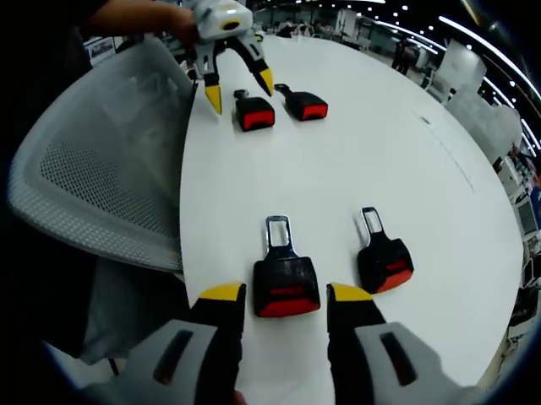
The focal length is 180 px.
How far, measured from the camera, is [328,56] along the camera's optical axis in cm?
56.5

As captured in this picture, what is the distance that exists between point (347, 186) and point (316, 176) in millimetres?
38

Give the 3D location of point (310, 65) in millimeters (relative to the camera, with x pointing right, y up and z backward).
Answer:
(113, 463, -443)

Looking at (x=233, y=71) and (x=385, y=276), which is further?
(x=233, y=71)

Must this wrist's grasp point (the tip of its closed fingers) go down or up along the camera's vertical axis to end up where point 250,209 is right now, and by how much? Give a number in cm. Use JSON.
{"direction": "up", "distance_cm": 5.9}

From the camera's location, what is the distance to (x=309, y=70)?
40.8 cm

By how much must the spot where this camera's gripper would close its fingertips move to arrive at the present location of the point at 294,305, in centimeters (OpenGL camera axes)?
(0.9, -1.1, 1.0)

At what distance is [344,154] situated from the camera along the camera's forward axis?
222 millimetres

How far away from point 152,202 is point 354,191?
0.226 m

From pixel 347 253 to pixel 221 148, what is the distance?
0.194 metres

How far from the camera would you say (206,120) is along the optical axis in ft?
0.824

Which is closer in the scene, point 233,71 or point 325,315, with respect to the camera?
point 325,315

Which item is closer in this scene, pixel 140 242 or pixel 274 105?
pixel 140 242

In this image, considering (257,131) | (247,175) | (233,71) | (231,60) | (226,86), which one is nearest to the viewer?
(247,175)

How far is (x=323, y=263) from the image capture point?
0.498 ft

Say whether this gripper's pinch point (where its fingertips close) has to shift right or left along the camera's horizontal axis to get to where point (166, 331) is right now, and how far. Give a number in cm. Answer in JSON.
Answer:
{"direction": "left", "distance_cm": 4.8}

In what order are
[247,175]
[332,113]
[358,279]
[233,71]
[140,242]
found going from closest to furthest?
[140,242], [358,279], [247,175], [332,113], [233,71]

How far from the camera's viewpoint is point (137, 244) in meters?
0.114

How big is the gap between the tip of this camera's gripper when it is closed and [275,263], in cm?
2.0

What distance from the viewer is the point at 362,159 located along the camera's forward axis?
22.0cm

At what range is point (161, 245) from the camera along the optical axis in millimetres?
140

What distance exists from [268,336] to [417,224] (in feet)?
0.694

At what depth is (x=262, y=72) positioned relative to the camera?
0.688ft

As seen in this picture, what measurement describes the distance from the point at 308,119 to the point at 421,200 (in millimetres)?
210

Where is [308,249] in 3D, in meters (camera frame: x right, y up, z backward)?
(0.030, -0.039, -0.158)

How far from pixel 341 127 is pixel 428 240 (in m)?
0.212

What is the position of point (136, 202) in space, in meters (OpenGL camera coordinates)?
(-0.136, 0.004, -0.136)
